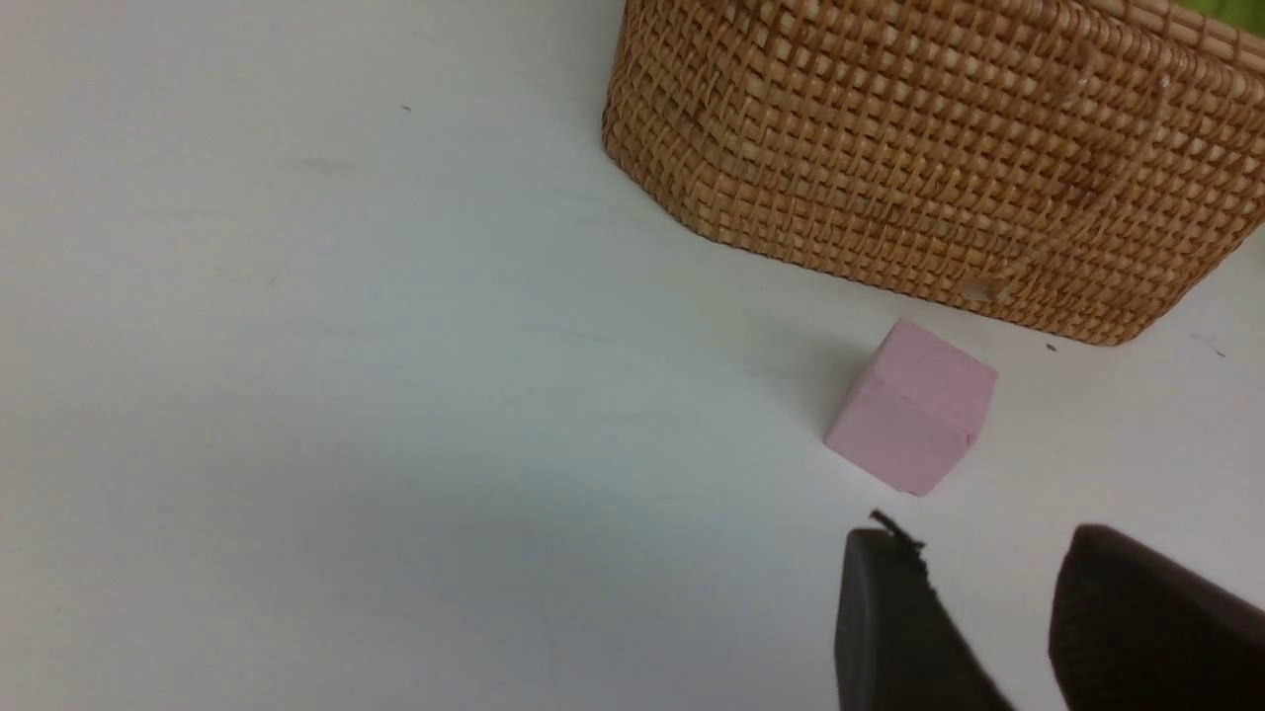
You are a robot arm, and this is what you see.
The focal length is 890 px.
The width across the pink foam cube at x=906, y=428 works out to 3.6cm.
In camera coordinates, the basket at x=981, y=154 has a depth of 30.2cm.
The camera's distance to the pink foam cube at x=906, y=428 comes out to 25.8cm.
